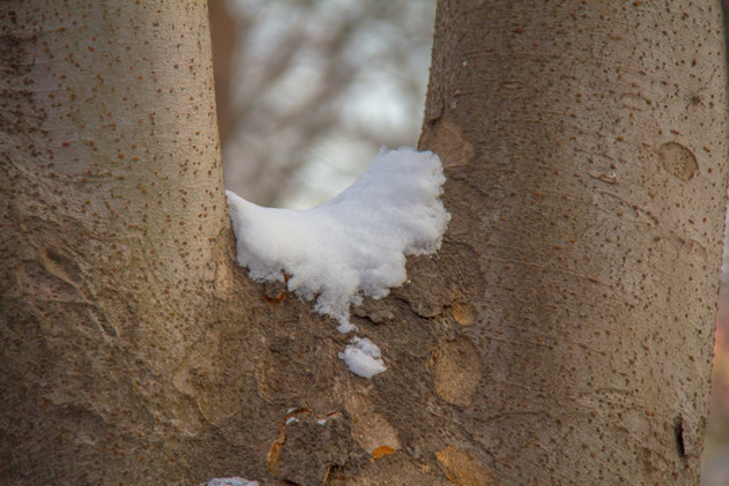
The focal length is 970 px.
Could you estimate how far the small snow chunk @ <347, 234> is from the camera, in inches? Reply in plain English. Answer: Relative to the camera, the small snow chunk @ <347, 234> sits at a depth of 24.8 in.
Could you estimate how far the surface at <573, 19> is from the camera, in inches? Reply in plain English. Answer: Relative to the camera, the surface at <573, 19> sits at a depth of 24.2 in.
Could you estimate how far the surface at <29, 316> is from the camera, in inches? Reply in plain English. Answer: Relative to the camera, the surface at <29, 316> sits at a depth of 20.9 in.
Could you estimate how far the surface at <486, 88> is from the camera, in inches? Reply in plain English. Answer: Relative to the camera, the surface at <486, 88> sits at a depth of 24.9 in.
Could you estimate how far the surface at <154, 47> is from the camera, in inches? Reply in plain English. Answer: Relative to the camera, the surface at <154, 47> sits at a depth of 21.9 in.
Measure the surface at <486, 88> to the small snow chunk @ <347, 234>, straight line. Report lengths in inches. Reply in plain English. Answer: The distance from the surface at <486, 88> to the small snow chunk @ <347, 234> is 5.2 in.
Distance of the surface at <573, 19> relative to the surface at <154, 47>, in inches? Reply in plain English. Answer: The segment joining the surface at <154, 47> and the surface at <573, 19> has a length of 10.3 in.
